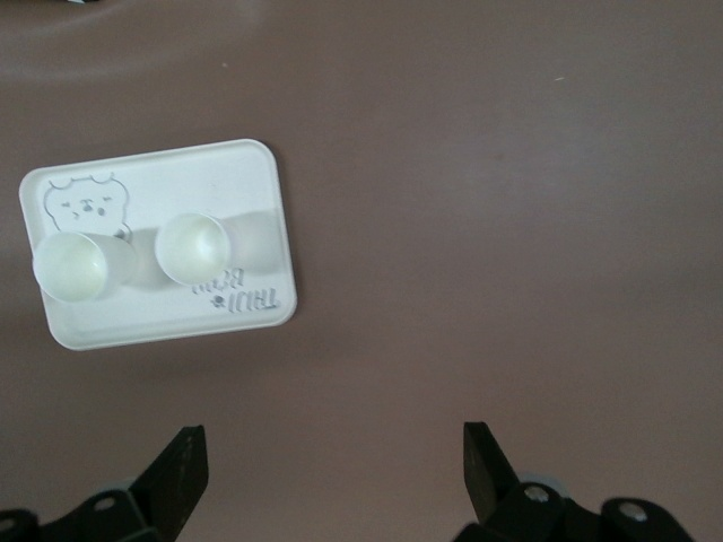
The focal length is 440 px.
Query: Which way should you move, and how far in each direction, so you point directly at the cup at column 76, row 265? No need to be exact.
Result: 11 inches to the left, 1 inch up
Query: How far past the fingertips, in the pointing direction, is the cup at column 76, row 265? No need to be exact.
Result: 12 inches
